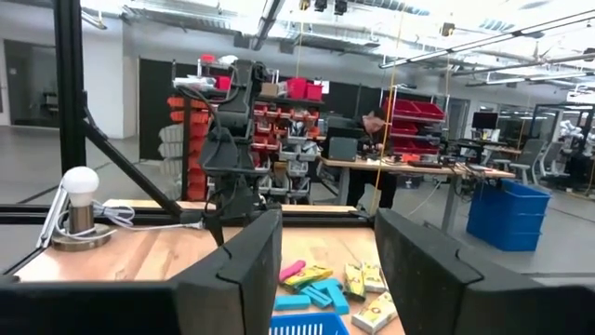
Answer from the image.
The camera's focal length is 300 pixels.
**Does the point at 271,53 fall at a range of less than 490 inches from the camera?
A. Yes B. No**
A

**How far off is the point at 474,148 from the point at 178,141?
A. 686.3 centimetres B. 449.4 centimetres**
B

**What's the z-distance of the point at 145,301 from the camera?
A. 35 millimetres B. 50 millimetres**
A

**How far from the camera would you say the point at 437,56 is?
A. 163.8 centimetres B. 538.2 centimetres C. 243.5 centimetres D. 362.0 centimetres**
B

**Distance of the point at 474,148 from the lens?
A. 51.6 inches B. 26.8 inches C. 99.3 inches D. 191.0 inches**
D

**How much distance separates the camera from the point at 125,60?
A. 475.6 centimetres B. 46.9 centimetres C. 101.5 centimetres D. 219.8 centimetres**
A

